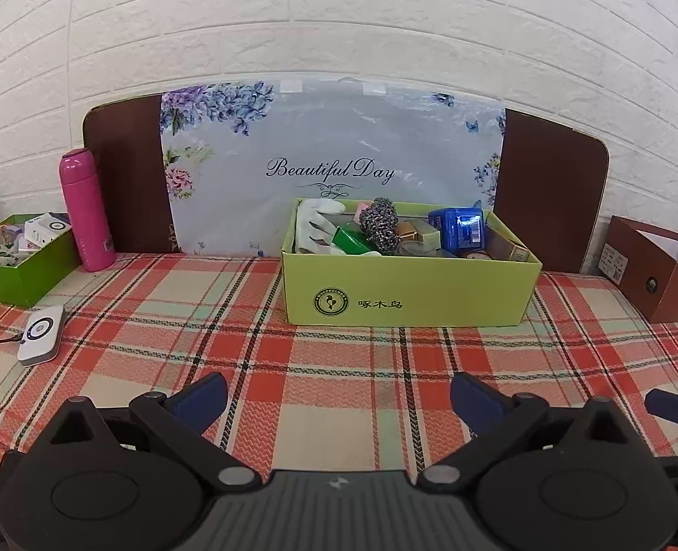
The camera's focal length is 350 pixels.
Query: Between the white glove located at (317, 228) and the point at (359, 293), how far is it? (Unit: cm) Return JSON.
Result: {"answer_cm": 10.1}
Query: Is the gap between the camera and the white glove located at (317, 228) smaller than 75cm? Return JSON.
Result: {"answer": true}
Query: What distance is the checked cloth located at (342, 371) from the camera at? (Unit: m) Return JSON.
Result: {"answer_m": 0.317}
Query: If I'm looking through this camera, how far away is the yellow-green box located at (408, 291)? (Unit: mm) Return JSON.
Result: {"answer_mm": 347}
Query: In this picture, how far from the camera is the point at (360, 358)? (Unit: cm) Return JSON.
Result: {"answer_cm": 33.1}
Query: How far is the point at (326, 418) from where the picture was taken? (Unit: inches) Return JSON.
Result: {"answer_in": 10.7}
